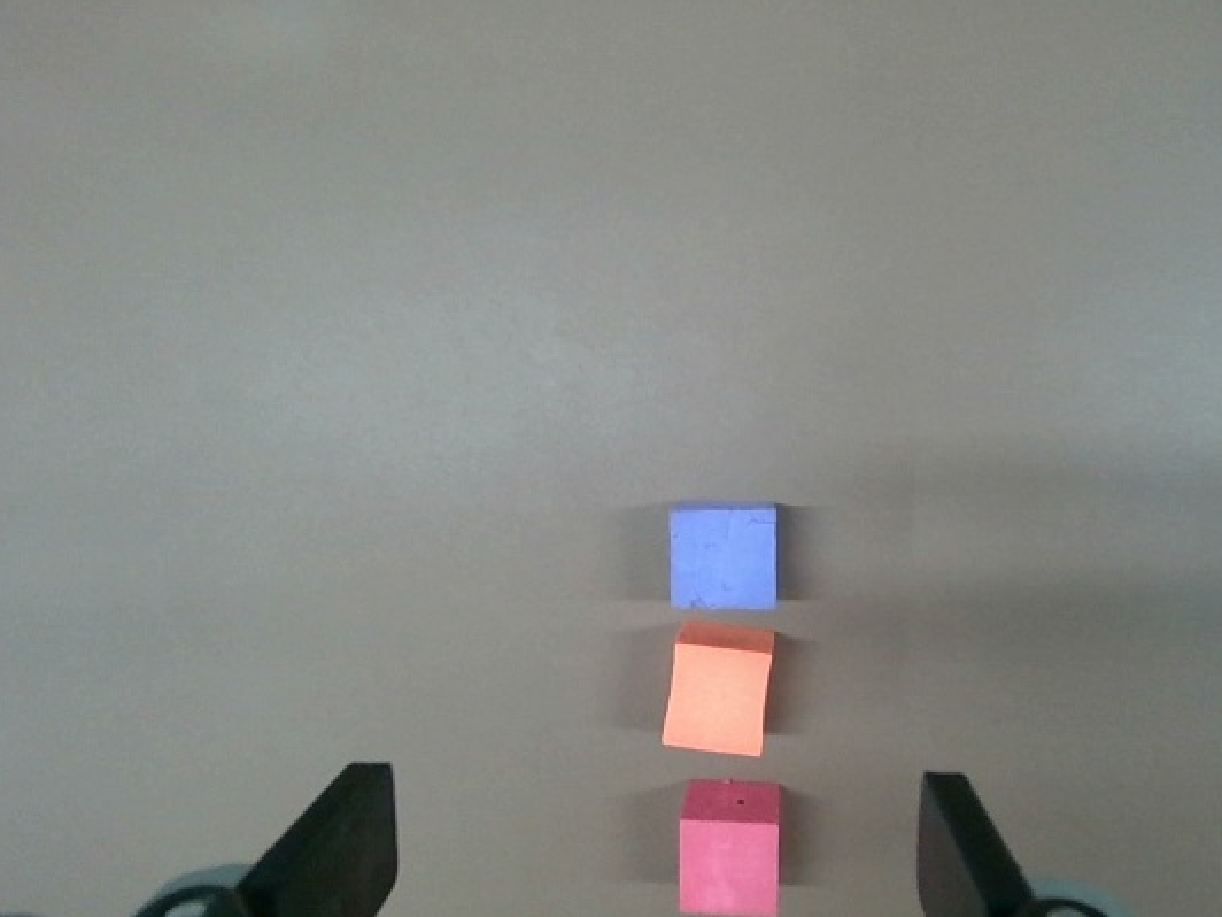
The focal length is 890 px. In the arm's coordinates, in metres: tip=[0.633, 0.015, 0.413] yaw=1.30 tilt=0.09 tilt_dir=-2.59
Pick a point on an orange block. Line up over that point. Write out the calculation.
Orange block: at (720, 660)
Spot straight below the gripper: (740, 576)
Offset right in the image ≈ -0.013 m
Offset up in the image ≈ -0.050 m
Image right, in the arm's axes = (cos(yaw), sin(yaw)) = (cos(1.30), sin(1.30)) = (0.267, 0.964)
Image up, in the arm's axes = (-sin(yaw), cos(yaw)) = (-0.964, 0.267)
Move = offset right × image right + offset up × image up = -0.013 × (0.267, 0.964) + (-0.050) × (-0.964, 0.267) = (0.045, -0.026) m
New position = tip + move = (0.633, 0.015) + (0.045, -0.026) = (0.678, -0.011) m
Length of the move = √(0.045² + (-0.026)²) = 0.052 m
Lined up to begin with (within 0.02 m)? 0.052 ≥ 0.02, so no
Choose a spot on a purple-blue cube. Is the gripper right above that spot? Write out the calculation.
Purple-blue cube: at (724, 543)
Spot straight below the gripper: (740, 576)
Offset right in the image ≈ -0.009 m
Offset up in the image ≈ 0.019 m
Image right, in the arm's axes = (cos(yaw), sin(yaw)) = (cos(1.30), sin(1.30)) = (0.267, 0.964)
Image up, in the arm's axes = (-sin(yaw), cos(yaw)) = (-0.964, 0.267)
Move = offset right × image right + offset up × image up = -0.009 × (0.267, 0.964) + 0.019 × (-0.964, 0.267) = (-0.021, -0.004) m
New position = tip + move = (0.633, 0.015) + (-0.021, -0.004) = (0.612, 0.011) m
Length of the move = √((-0.021)² + (-0.004)²) = 0.021 m
Lined up (within 0.02 m)? 0.021 ≥ 0.02, so no
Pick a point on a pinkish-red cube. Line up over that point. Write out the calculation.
Pinkish-red cube: at (731, 819)
Spot straight below the gripper: (740, 576)
Offset right in the image ≈ -0.009 m
Offset up in the image ≈ -0.149 m
Image right, in the arm's axes = (cos(yaw), sin(yaw)) = (cos(1.30), sin(1.30)) = (0.267, 0.964)
Image up, in the arm's axes = (-sin(yaw), cos(yaw)) = (-0.964, 0.267)
Move = offset right × image right + offset up × image up = -0.009 × (0.267, 0.964) + (-0.149) × (-0.964, 0.267) = (0.141, -0.048) m
New position = tip + move = (0.633, 0.015) + (0.141, -0.048) = (0.774, -0.033) m
Length of the move = √(0.141² + (-0.048)²) = 0.149 m
Lined up to begin with (within 0.02 m)? 0.149 ≥ 0.02, so no
